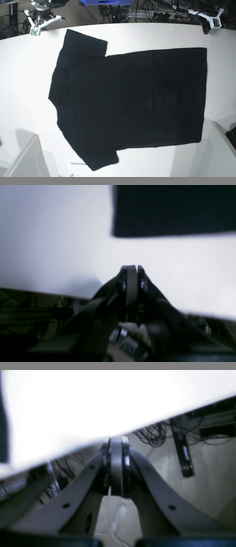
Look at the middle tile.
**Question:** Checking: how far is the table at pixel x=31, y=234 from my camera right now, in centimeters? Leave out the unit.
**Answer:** 25.5

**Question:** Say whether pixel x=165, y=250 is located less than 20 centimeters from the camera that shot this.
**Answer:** yes

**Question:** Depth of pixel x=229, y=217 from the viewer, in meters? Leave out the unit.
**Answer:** 0.154

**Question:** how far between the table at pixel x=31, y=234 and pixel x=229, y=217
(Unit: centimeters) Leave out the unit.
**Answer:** 31.1

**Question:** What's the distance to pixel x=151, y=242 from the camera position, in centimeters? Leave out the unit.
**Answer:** 17.8

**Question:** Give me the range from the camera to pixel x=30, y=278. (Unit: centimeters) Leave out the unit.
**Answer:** 22.7

